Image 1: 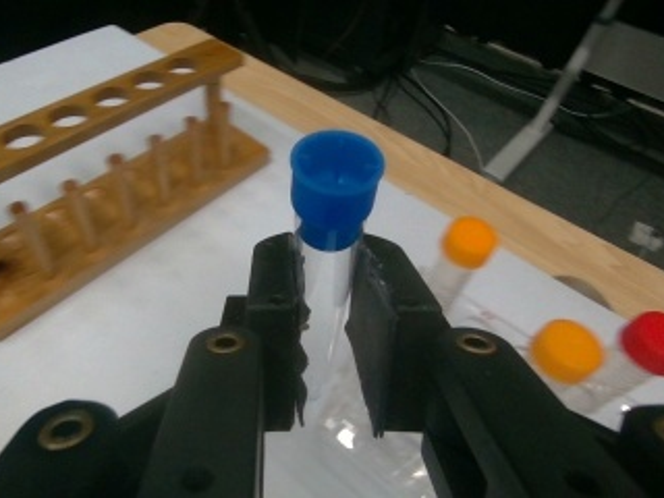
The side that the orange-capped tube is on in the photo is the right.
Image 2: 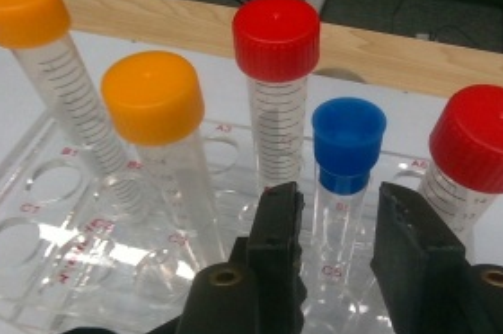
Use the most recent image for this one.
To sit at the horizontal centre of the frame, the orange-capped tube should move right.
